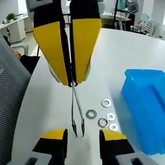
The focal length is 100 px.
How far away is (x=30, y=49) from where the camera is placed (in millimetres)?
2023

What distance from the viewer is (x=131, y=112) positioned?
172 millimetres

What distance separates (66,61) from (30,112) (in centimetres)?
15.3

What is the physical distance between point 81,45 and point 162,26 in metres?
4.909

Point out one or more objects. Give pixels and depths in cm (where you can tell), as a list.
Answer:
- container [159,111]: 17.0 cm
- tweezers [80,108]
- washers [102,122]: 16.3 cm

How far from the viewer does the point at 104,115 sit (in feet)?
0.565

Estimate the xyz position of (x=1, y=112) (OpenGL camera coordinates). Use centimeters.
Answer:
(-16.5, -5.9, -14.9)

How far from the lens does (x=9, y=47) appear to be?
19.0cm

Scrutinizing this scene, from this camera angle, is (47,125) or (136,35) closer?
(47,125)

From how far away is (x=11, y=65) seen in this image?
7.73 inches

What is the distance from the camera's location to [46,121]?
16.0 cm

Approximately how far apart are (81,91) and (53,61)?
6.01 inches

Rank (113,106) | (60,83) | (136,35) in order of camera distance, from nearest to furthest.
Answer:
(113,106) < (60,83) < (136,35)

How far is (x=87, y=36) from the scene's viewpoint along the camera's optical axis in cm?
6.3

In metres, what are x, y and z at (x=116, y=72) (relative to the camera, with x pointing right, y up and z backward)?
(0.094, 0.027, -0.265)

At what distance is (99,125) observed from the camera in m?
0.159

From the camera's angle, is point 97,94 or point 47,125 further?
point 97,94

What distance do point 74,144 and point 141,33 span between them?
7.440ft
